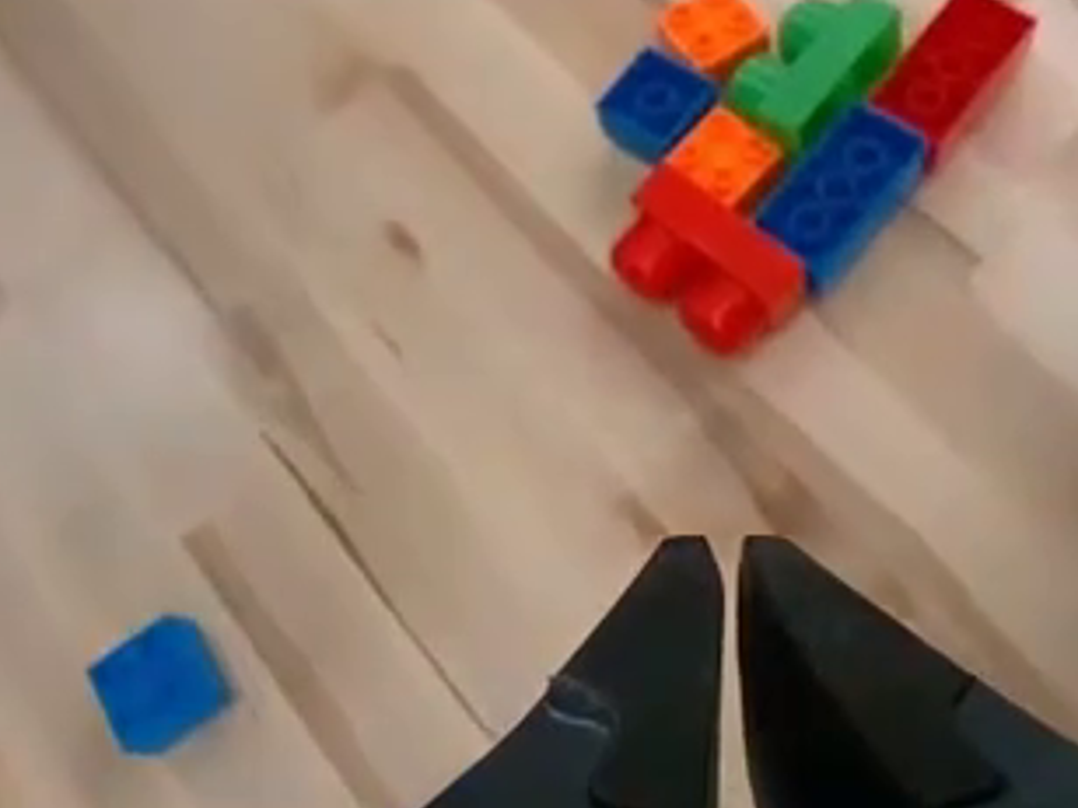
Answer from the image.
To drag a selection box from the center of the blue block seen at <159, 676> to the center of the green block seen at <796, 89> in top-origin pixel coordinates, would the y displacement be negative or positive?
negative
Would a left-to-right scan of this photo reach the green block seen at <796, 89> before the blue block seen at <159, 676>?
no
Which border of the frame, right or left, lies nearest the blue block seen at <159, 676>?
left
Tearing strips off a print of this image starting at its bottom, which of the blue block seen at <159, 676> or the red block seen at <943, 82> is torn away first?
the blue block
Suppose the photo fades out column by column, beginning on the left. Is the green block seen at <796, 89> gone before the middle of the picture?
no
